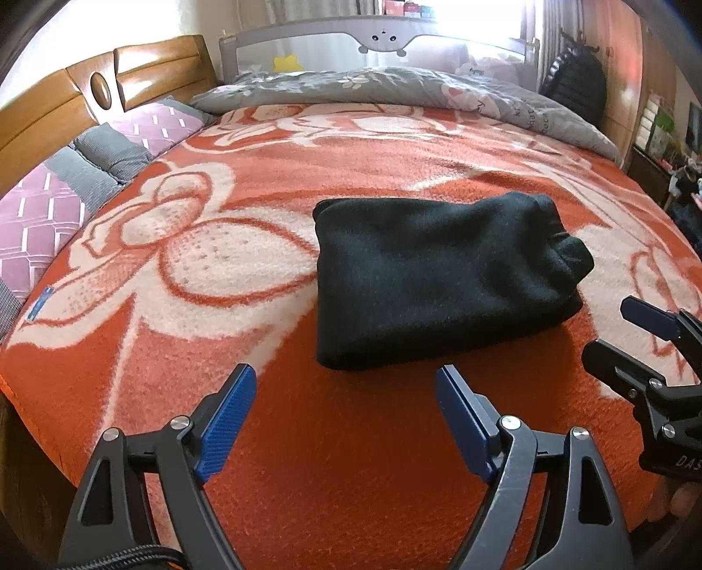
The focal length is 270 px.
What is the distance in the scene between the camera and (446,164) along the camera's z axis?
0.423 m

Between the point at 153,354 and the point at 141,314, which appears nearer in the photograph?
the point at 153,354

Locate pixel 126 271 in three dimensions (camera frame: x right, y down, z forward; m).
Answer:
(-0.321, -0.035, 0.302)

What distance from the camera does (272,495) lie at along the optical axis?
0.134 metres

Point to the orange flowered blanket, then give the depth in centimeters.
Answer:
(166,359), 20.7 centimeters

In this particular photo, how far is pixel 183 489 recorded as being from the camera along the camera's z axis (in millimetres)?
44

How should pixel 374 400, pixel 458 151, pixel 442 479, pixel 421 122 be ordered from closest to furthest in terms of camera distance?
1. pixel 442 479
2. pixel 374 400
3. pixel 458 151
4. pixel 421 122

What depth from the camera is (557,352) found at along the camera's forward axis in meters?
0.184

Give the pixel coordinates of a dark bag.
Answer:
(575, 83)

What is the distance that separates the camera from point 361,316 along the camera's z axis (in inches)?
6.48

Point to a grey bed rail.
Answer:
[386, 39]

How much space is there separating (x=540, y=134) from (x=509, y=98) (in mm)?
185

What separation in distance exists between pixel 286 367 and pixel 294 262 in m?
0.123

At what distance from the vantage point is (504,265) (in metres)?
0.173

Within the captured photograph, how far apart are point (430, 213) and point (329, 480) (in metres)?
0.217

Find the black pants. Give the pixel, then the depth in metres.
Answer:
(438, 276), 0.178 metres

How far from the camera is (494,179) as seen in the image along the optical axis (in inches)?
15.36

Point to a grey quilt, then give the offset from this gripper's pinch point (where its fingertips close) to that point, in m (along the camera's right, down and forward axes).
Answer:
[395, 88], offset (0.174, -0.748, 0.592)

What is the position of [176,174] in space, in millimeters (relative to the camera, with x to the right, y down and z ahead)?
(-413, -298, 525)

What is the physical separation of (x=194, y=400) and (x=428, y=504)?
186 millimetres

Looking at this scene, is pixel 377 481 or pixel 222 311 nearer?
pixel 377 481

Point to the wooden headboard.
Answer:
[101,96]

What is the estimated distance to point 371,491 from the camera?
0.135 metres
